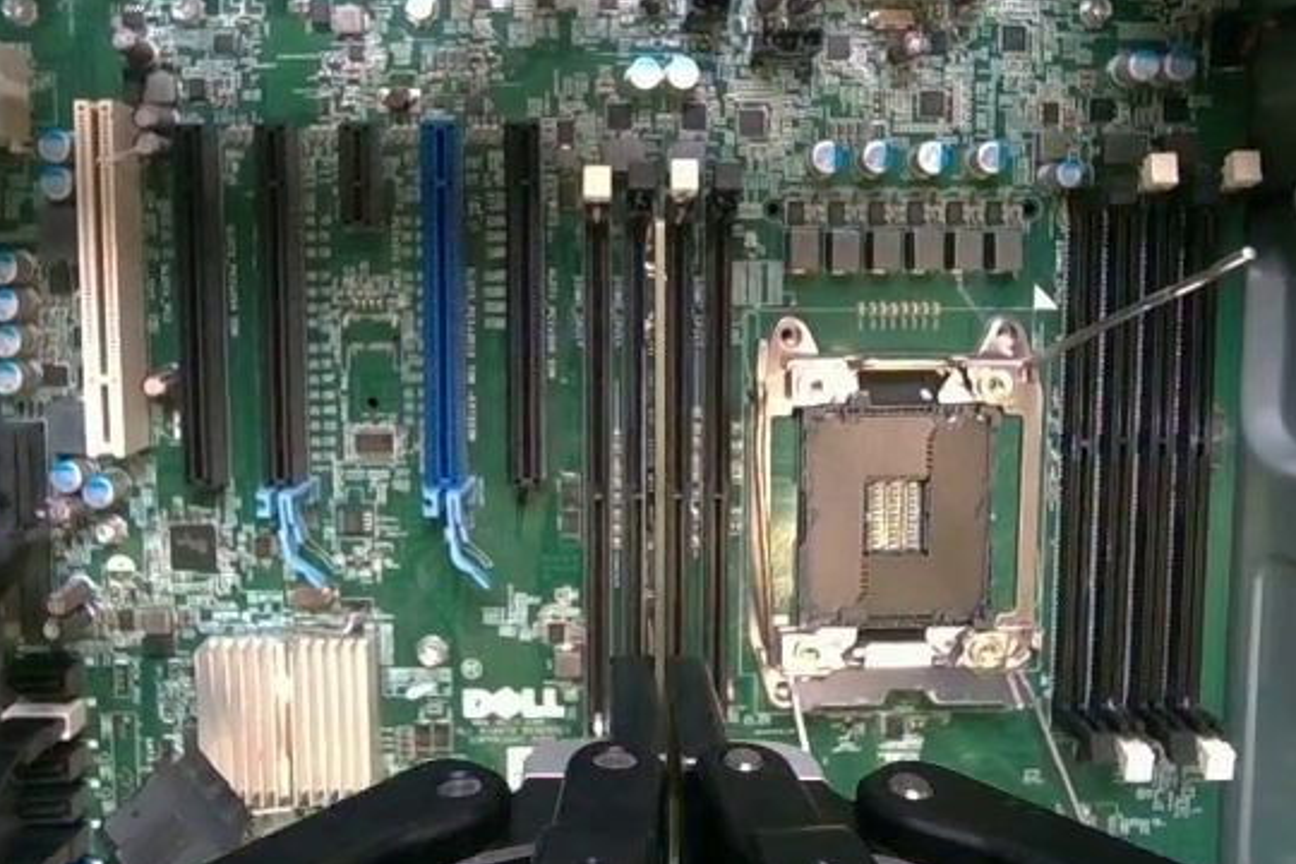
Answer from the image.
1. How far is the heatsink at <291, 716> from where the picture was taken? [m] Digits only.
0.243
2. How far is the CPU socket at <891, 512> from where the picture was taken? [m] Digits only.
0.247
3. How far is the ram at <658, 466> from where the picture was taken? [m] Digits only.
0.240
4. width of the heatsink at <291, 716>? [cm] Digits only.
4.5
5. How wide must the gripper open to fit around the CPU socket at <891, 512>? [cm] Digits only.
7.8
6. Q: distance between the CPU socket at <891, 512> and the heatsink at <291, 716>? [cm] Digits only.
16.5
